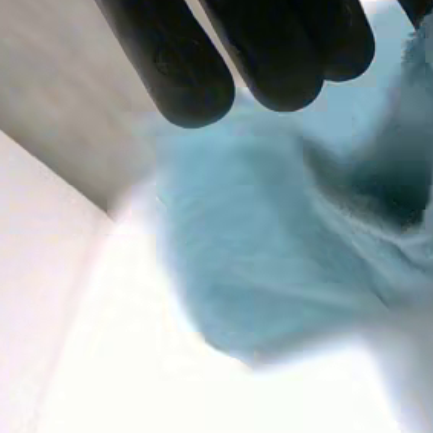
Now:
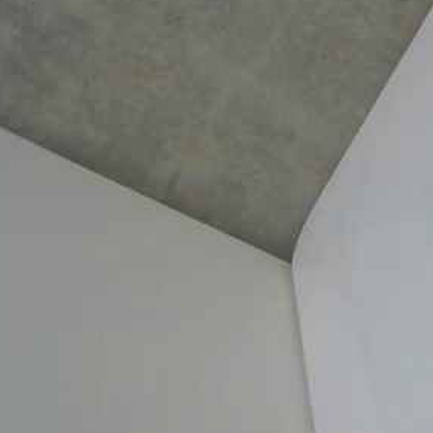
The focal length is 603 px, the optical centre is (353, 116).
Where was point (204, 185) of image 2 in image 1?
[52, 131]
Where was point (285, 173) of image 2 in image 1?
[128, 141]
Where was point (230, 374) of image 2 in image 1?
[14, 288]
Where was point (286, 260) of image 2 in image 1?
[102, 210]
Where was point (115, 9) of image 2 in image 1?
out of view
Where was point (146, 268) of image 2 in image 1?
out of view
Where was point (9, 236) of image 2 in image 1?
out of view
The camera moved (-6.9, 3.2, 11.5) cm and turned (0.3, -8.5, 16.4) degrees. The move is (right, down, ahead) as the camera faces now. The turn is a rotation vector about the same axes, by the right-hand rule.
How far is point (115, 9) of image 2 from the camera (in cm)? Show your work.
Match in image 1: out of view, so can't triangulate
Depth ≈ 54.4 cm
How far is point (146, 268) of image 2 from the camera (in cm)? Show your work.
Match in image 1: out of view, so can't triangulate
Depth ≈ 46.0 cm
